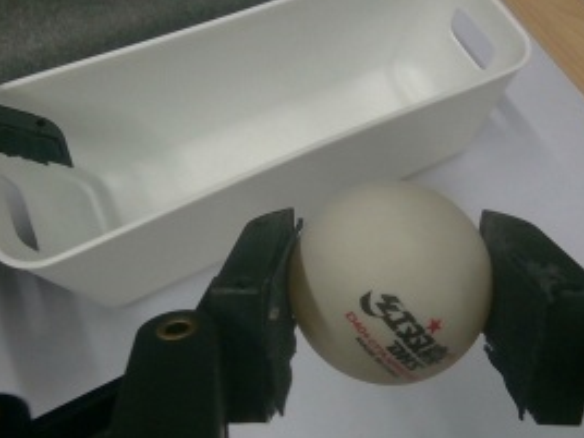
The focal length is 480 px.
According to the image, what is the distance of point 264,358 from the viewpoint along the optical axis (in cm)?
7.6

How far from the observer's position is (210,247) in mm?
263

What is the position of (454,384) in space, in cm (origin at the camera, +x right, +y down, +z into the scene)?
(9.3, 9.5, 26.3)

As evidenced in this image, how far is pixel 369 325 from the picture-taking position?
8.0 centimetres

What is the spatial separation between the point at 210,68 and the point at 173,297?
0.136 metres

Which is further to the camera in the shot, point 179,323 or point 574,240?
point 574,240

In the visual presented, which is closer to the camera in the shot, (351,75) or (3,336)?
(3,336)

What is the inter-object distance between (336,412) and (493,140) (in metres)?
0.216

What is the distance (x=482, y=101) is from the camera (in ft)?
0.835

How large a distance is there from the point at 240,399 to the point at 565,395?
52mm

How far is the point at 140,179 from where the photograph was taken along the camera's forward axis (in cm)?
32.3

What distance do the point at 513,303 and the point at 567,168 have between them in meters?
0.295

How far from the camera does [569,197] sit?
311mm

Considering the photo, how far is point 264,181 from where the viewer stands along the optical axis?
224 mm

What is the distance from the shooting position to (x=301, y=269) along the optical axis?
90mm

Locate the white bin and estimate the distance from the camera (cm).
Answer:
(249, 105), 32.1 cm

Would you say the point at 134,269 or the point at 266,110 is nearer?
the point at 134,269

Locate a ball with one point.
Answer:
(391,280)

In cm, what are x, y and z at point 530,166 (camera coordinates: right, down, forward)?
(16.9, -3.7, 32.1)
